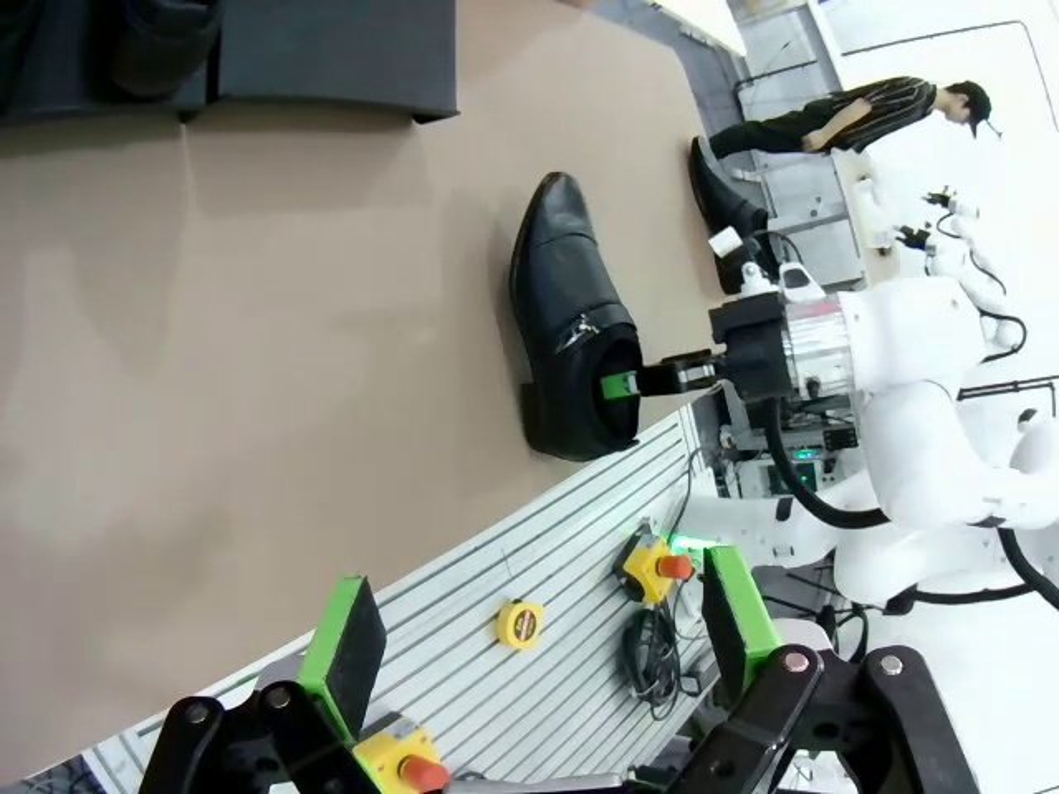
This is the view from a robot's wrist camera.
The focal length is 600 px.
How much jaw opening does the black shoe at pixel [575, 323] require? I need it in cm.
10.0
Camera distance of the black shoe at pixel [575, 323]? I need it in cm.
52.0
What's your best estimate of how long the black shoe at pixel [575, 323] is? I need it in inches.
10.5
